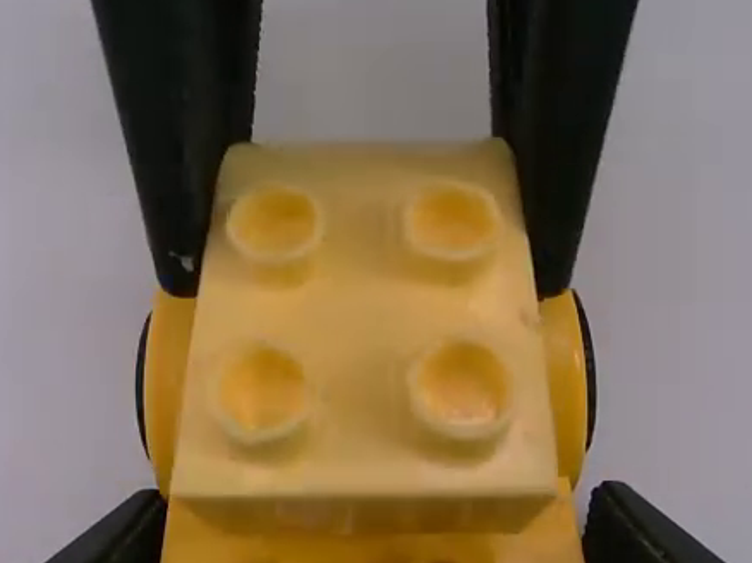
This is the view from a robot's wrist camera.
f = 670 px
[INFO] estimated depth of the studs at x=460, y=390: 62 mm
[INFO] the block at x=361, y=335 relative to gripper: 2 mm left; 39 mm up; 14 mm back
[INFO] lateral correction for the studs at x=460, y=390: 7 mm right
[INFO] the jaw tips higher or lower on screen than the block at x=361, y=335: lower
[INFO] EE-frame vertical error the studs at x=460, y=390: 36 mm up
